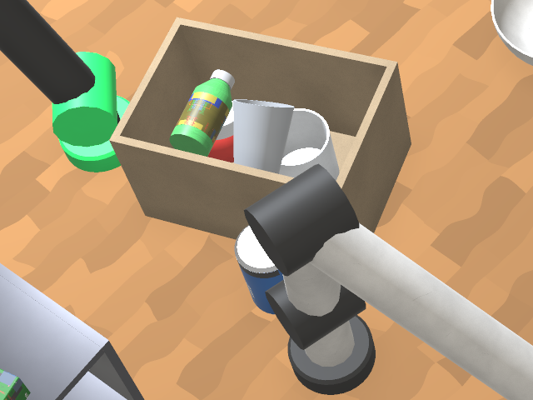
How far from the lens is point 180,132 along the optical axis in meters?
1.68

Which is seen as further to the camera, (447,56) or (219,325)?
(447,56)

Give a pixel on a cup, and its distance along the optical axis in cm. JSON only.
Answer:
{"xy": [261, 133], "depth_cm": 163.9}

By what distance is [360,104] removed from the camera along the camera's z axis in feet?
5.70

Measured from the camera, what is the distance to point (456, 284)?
1.66 meters

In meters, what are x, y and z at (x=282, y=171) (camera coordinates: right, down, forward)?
(0.020, -0.036, 1.708)

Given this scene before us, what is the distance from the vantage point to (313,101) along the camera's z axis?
1.77 m

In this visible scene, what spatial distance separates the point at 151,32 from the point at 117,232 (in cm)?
33.8

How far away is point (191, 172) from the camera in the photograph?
1.65 metres

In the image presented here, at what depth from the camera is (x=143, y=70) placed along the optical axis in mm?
1941

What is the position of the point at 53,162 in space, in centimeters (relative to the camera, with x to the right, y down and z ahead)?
(-29.1, -5.2, 188.0)

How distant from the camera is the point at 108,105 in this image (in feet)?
5.80

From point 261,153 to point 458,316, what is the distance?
399 millimetres

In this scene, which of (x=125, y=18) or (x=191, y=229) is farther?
(x=125, y=18)

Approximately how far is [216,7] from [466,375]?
68.9 centimetres

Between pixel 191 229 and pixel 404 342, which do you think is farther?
pixel 191 229

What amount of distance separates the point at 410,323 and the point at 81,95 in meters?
0.62

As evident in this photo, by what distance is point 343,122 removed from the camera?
1788mm
